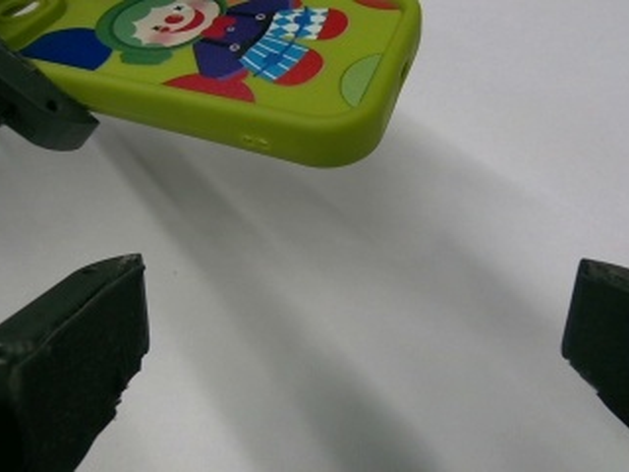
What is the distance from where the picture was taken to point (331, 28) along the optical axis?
0.124 metres

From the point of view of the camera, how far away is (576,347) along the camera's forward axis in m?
0.083

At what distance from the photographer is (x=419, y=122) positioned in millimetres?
228

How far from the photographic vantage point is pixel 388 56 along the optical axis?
11.5cm

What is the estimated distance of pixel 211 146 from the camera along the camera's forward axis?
234 mm

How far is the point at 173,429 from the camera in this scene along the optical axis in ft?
0.508

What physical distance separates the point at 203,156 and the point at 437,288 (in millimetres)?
139

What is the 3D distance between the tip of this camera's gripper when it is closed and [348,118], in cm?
3.6

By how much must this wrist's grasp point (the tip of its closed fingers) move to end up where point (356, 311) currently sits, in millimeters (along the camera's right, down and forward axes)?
(9, 24, 61)

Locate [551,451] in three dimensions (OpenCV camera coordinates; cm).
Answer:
(7.8, 7.1, 14.0)

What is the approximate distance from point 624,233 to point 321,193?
0.132 meters

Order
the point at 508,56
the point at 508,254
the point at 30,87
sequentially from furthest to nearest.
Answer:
the point at 508,56
the point at 508,254
the point at 30,87

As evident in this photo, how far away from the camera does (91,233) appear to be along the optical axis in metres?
0.208

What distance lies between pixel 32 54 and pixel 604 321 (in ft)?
0.537

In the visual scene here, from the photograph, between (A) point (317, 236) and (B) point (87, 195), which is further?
(B) point (87, 195)

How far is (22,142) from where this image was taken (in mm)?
252

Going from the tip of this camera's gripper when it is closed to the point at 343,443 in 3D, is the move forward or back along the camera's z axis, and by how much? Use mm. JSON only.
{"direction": "forward", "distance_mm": 35}

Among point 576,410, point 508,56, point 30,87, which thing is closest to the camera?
point 30,87

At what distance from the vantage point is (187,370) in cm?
16.6

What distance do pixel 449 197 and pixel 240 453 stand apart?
13.9cm

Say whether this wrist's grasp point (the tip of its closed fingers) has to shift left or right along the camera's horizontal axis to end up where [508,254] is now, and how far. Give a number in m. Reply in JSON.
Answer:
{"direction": "right", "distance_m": 0.074}

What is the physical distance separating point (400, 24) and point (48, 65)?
0.103m

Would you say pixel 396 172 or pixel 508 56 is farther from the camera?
pixel 508 56

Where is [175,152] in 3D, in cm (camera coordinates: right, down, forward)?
(-7.6, -4.6, 23.4)

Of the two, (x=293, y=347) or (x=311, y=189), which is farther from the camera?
(x=311, y=189)

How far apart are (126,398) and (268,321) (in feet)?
0.200

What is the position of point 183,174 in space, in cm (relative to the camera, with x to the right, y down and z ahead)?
(-6.9, -3.3, 22.5)
